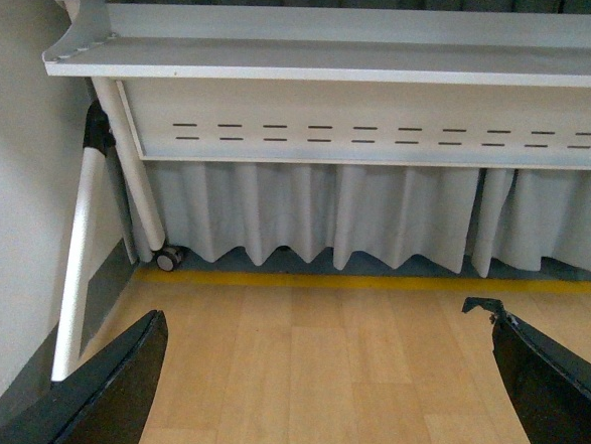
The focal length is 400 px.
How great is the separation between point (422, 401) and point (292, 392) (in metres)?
0.24

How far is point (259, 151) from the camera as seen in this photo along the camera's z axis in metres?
0.84

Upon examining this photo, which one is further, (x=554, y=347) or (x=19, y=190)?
(x=19, y=190)

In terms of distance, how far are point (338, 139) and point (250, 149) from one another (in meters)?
0.18

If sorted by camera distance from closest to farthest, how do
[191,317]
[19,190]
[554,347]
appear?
[554,347] < [19,190] < [191,317]

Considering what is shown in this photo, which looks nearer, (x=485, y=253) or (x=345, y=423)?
(x=345, y=423)

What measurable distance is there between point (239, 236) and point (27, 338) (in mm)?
487

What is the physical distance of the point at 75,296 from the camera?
2.161 feet

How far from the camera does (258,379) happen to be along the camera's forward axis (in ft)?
2.48

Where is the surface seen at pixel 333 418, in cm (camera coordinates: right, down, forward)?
(6.7, 34.4, 69.7)

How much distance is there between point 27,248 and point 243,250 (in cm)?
50.8

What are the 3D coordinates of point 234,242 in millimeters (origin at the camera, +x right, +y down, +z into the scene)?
(-155, 51, 1008)

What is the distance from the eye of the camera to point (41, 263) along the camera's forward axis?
73.7cm

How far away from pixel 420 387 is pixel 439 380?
40 mm

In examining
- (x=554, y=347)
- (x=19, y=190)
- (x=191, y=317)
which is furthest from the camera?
(x=191, y=317)

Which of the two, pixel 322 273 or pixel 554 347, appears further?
pixel 322 273

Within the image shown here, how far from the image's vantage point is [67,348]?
1.996 ft

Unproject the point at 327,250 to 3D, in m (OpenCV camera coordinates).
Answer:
(0.085, 0.075, 1.068)

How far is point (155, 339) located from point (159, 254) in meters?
0.96

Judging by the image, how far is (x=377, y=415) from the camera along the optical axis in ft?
2.32

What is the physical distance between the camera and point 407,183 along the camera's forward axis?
899 millimetres

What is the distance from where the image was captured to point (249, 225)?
37.19 inches

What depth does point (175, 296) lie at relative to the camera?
92.4 cm
